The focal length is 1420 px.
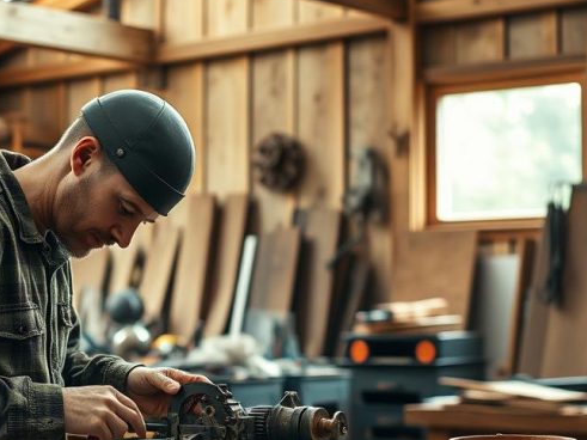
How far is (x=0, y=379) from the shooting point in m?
2.18

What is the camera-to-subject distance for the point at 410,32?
7912 mm

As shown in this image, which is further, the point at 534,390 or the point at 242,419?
the point at 534,390

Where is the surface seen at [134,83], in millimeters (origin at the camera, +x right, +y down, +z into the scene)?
(-1032, -888, 9183)

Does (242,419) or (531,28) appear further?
(531,28)

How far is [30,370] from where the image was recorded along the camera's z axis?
2315 mm

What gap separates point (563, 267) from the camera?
724 centimetres

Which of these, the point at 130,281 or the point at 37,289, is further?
the point at 130,281

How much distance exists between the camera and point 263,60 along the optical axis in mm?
8613

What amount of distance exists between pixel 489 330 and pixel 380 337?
0.77 meters

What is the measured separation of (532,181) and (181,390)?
17.9 ft

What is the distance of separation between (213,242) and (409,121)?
1482mm

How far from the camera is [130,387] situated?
2.52 metres

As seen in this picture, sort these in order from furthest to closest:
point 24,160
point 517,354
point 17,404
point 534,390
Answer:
1. point 517,354
2. point 534,390
3. point 24,160
4. point 17,404

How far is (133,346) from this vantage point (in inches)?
286

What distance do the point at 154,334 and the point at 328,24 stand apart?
81.4 inches

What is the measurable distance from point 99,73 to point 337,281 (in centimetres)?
236

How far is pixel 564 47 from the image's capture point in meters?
7.53

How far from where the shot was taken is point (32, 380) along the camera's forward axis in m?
2.28

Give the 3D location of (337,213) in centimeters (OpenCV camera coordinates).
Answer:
(25, -4, 811)

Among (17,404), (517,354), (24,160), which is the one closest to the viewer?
(17,404)

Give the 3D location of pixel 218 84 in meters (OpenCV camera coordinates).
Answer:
(-0.47, -0.84, 8.77)

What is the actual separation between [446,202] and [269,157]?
1.09 m
